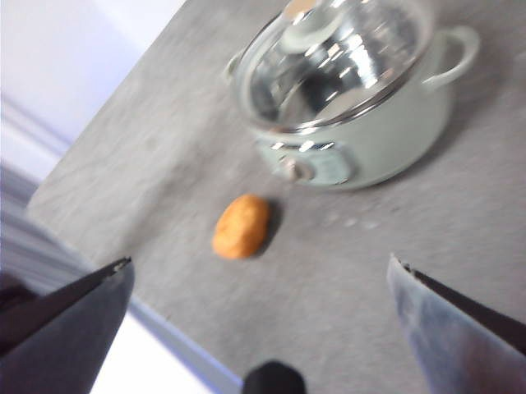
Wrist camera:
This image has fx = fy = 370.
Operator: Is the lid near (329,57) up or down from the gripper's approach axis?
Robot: up
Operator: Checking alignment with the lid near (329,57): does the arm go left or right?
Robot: right
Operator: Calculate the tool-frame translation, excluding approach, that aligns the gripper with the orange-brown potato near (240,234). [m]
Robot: left: 0.035 m; down: 0.136 m
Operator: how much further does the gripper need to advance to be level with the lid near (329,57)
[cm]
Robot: roughly 43.0 cm
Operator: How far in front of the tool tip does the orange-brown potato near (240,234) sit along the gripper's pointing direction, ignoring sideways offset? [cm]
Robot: roughly 29.1 cm
